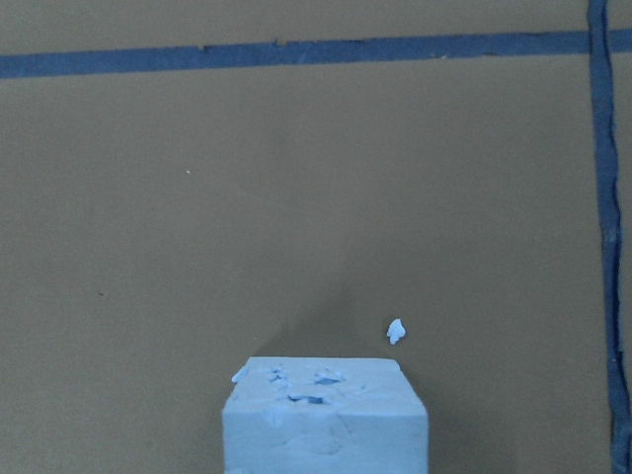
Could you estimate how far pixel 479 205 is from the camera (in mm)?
194

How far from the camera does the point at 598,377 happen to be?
195 mm

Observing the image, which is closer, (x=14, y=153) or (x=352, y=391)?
(x=352, y=391)

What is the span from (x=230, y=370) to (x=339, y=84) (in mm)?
129

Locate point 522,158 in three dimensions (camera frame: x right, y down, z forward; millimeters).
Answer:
(87, -34, 194)

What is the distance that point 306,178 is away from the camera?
0.194m

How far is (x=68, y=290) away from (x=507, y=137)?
196 mm

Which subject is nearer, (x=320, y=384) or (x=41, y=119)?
(x=320, y=384)

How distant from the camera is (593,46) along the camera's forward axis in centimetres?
19.5

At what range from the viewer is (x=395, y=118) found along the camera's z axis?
7.63 inches

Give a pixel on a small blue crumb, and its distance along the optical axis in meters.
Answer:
[396, 330], 0.193 meters

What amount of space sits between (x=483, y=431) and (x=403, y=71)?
15.6 cm

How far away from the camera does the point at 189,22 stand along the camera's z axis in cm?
19.3

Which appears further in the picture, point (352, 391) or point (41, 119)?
point (41, 119)

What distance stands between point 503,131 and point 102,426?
210mm

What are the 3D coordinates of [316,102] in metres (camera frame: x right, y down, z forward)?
(0.000, -0.058, 0.194)

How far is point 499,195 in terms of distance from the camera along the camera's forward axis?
19.4 centimetres

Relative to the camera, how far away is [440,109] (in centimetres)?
19.4
